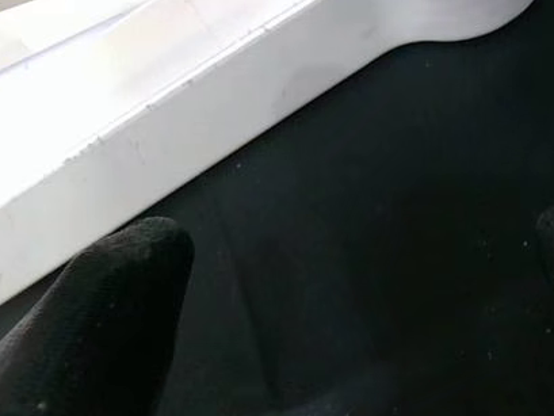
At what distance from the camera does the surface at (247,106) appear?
Estimated at 0.181 m.
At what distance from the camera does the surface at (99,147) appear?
Estimated at 0.172 m.
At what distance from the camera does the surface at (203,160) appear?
Estimated at 0.189 m.
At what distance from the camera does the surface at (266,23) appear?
Estimated at 0.165 m.
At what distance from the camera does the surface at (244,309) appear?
Estimated at 0.171 m.
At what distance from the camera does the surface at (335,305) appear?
Estimated at 0.159 m.
